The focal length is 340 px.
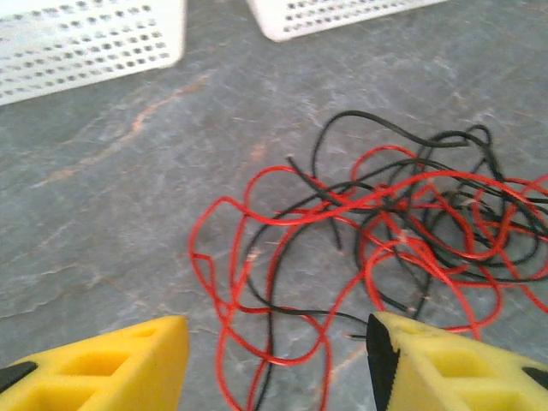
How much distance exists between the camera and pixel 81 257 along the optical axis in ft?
0.813

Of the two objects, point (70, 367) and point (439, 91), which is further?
point (439, 91)

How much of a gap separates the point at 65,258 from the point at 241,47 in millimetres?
254

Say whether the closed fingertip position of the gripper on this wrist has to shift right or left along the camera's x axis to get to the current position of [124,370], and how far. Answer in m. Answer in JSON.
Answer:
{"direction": "left", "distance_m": 0.029}

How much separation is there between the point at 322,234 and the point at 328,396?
0.352 ft

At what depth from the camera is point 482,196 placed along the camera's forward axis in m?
0.265

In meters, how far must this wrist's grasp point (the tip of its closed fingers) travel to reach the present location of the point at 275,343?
0.138

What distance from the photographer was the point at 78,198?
0.270 metres

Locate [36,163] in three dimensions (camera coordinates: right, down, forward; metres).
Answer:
(-0.199, -0.036, 0.284)

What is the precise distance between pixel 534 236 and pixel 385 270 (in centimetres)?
11.3

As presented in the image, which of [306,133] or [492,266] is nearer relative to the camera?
[492,266]

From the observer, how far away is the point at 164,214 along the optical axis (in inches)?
10.32

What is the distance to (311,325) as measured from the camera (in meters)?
0.225

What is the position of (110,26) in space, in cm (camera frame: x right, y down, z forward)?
(-12.3, -13.8, 25.6)

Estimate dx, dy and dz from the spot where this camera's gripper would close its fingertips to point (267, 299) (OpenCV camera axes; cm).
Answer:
(-0.3, 2.9, 13.8)

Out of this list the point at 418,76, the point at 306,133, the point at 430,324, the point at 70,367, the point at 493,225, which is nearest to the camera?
the point at 70,367

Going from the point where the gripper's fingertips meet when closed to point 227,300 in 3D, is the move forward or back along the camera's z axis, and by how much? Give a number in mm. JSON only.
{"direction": "forward", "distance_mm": 139}

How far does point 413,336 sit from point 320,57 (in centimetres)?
31.7

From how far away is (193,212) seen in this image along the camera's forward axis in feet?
0.861

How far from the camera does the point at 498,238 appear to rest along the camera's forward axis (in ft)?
0.764

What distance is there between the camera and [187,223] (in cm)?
25.9

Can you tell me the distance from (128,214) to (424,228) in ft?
0.738

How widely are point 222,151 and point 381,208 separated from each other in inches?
5.43

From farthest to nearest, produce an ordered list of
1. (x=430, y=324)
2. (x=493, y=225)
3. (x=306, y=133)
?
(x=306, y=133), (x=493, y=225), (x=430, y=324)

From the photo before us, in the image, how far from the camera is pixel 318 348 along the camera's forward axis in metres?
0.218

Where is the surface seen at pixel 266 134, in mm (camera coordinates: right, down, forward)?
(-3, -62, 295)

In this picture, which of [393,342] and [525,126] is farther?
[525,126]
